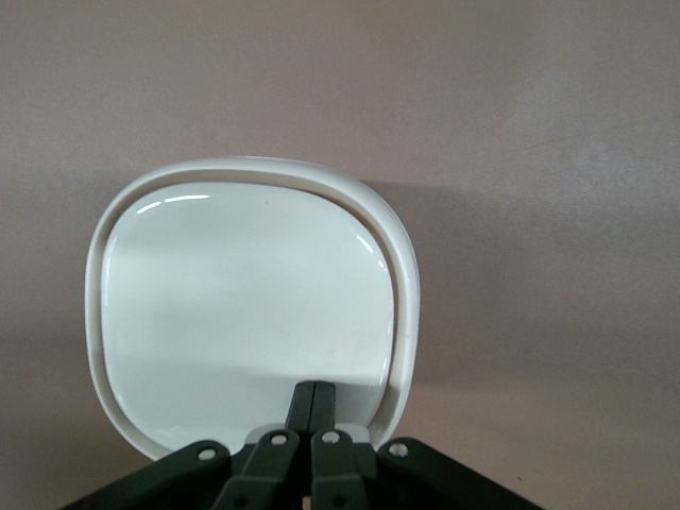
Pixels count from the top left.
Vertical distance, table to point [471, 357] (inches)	0.0
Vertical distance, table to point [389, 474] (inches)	7.4
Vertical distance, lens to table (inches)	10.8
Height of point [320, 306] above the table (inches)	5.4
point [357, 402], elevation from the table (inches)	5.3
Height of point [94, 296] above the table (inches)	5.4
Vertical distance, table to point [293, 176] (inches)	5.4
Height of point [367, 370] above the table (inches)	5.3
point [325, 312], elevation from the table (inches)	5.4
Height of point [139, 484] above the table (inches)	7.9
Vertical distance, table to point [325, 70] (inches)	0.0
